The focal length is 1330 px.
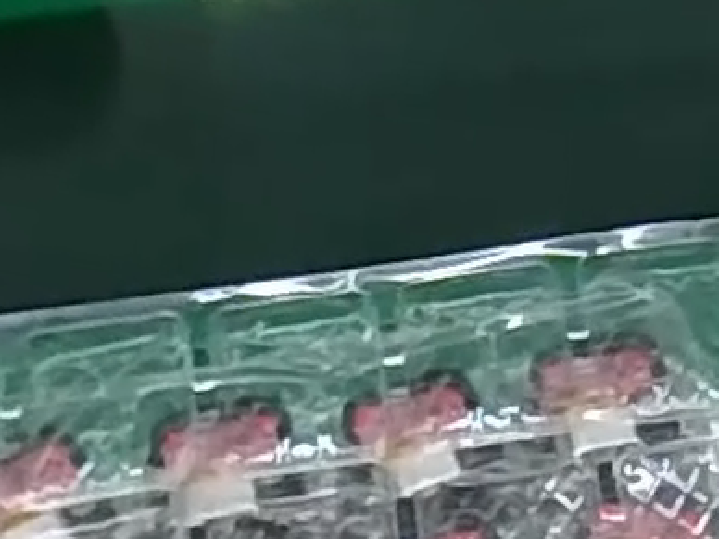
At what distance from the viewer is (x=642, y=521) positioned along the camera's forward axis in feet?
1.03

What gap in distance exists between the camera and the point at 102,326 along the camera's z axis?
37.8cm

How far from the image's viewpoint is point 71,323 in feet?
1.24

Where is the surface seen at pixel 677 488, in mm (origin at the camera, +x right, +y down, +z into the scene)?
(77, 53, 316)

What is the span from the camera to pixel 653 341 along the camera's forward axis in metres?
0.36

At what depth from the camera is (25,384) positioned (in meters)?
0.38

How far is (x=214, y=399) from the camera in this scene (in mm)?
364

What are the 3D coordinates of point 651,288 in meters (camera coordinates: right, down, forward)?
(0.081, 0.005, 0.366)

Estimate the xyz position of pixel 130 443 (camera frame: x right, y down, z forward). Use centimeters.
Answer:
(-6.0, 4.7, 37.0)

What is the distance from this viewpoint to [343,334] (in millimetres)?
375

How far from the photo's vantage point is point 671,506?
314 millimetres

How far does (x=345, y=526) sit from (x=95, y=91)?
883mm

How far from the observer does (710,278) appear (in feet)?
1.17
